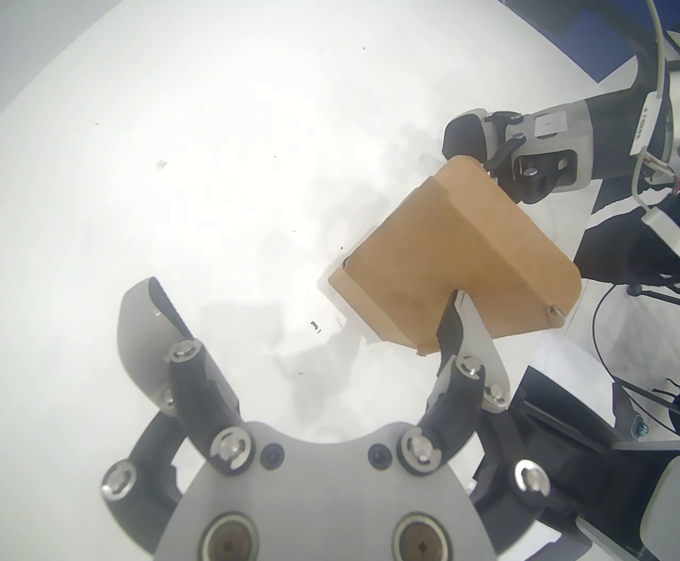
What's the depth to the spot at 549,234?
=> around 0.281 metres
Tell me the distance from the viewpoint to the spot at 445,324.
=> around 0.108 metres
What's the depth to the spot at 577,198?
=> around 0.294 metres
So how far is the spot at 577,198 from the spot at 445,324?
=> around 0.337 metres
